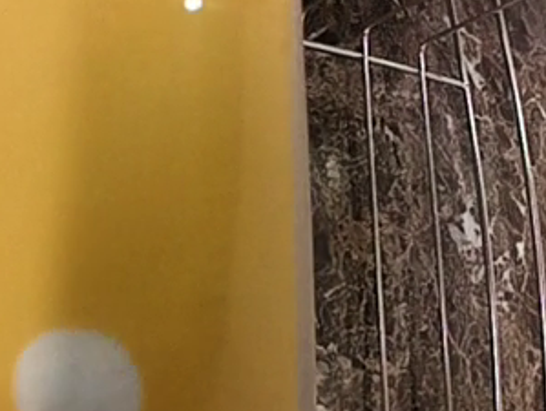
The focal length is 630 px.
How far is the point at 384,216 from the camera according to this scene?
264mm

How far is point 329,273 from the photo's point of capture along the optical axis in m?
0.244

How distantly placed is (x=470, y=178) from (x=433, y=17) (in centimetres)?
8.9

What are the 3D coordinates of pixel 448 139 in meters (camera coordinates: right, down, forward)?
(0.085, -0.032, 0.295)

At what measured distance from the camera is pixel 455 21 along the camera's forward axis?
32.4cm

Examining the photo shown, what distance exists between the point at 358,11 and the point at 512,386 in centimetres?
19.3

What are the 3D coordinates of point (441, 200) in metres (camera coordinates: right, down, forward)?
(0.077, -0.003, 0.282)

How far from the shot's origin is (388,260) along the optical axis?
0.851 feet

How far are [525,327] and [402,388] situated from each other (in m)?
0.084

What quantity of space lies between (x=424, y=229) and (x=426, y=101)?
0.064m

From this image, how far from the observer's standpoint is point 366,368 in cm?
24.1

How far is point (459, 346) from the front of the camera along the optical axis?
10.48 inches

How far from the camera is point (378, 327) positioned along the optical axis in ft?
0.816

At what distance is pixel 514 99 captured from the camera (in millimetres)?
330

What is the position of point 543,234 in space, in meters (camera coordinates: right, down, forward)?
(0.144, 0.014, 0.313)

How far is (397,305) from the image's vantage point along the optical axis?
0.838ft
